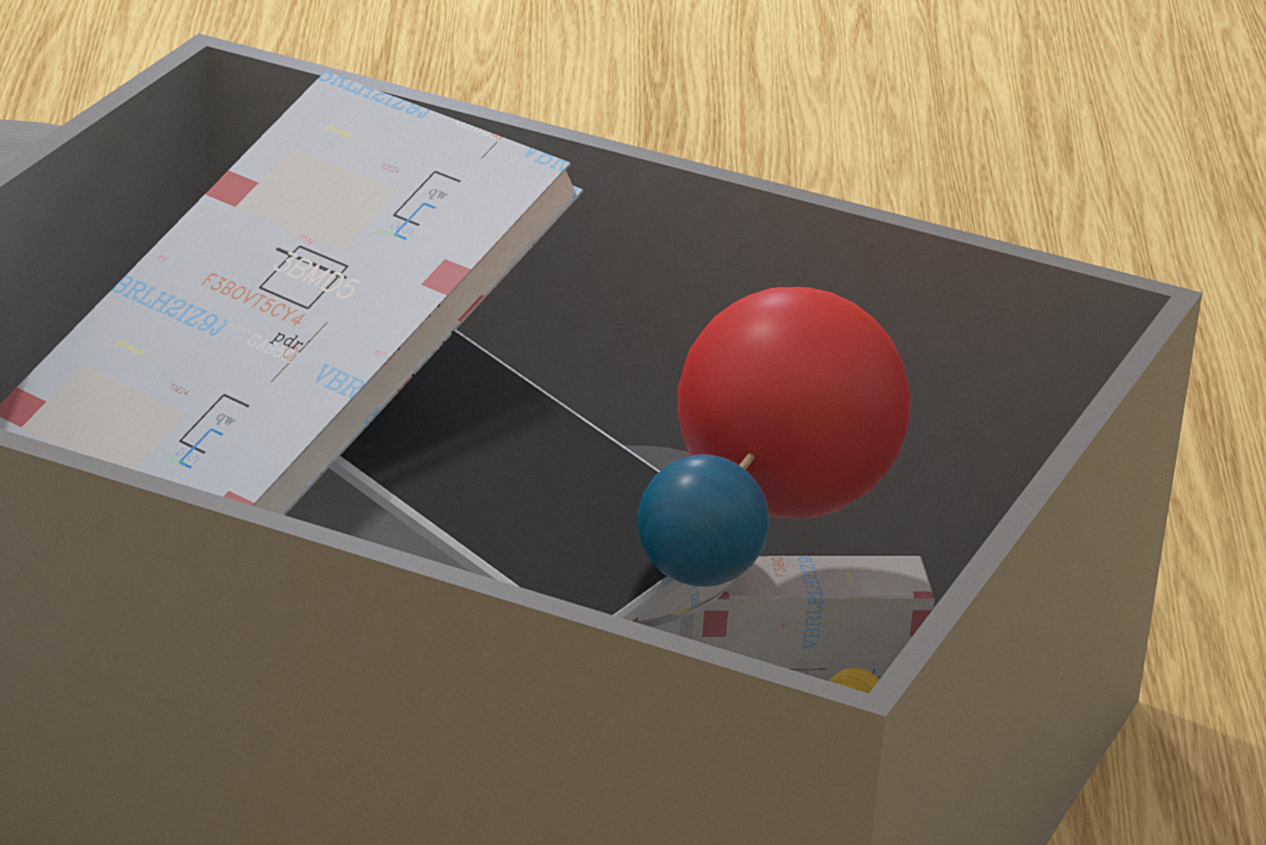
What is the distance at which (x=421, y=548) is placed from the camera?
1.455m

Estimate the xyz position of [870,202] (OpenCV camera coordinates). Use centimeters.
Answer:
(10.9, -10.1, 174.7)

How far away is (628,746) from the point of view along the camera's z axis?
3.675ft

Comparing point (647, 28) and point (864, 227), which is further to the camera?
point (647, 28)

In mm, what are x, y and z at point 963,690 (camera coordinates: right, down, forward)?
(100, 81, 1152)

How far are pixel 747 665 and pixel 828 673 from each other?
0.787 feet

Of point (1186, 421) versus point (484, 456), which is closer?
point (484, 456)

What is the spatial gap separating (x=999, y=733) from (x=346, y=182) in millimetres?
310

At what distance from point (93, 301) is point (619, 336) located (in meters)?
0.196

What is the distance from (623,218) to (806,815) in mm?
351

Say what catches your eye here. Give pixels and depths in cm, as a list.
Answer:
- ball (703, 520): 121.2 cm

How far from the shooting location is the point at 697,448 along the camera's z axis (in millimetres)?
1274

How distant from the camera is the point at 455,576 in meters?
1.126

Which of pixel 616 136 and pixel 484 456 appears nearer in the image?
pixel 484 456

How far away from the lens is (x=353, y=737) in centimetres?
116.5

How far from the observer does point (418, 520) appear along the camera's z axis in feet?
4.125

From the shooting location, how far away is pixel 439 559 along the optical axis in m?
1.449

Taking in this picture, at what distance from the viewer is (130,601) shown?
1180 millimetres
